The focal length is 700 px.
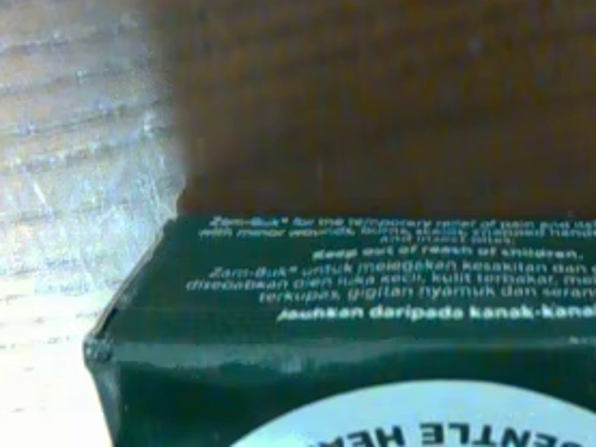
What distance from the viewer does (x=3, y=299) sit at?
9.9 centimetres

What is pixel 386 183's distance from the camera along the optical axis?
79 millimetres

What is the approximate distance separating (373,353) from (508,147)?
3.0 centimetres

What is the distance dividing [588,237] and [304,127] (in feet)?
0.108

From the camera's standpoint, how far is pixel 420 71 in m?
0.072

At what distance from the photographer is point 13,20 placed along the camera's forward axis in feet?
0.257

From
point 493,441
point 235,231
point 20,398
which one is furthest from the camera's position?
point 20,398

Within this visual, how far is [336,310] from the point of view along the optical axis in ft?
0.204

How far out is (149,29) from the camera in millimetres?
76

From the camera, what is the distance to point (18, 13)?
0.078 m

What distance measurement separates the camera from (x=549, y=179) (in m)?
0.075

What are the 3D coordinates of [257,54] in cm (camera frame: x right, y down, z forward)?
(-0.4, -1.8, 7.5)

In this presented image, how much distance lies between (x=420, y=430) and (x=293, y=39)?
4.1 cm

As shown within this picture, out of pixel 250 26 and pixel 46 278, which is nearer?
pixel 250 26

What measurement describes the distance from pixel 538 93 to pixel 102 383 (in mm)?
50

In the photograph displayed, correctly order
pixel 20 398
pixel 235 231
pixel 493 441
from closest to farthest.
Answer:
pixel 493 441 → pixel 235 231 → pixel 20 398

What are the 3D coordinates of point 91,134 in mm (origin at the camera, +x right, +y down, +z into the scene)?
(-22, -10, 83)

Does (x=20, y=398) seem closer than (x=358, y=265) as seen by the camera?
No

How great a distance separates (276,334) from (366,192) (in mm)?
25

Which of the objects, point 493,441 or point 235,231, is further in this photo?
point 235,231

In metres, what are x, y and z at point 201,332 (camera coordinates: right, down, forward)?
(-0.008, 0.009, 0.062)

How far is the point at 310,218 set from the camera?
8.3 centimetres
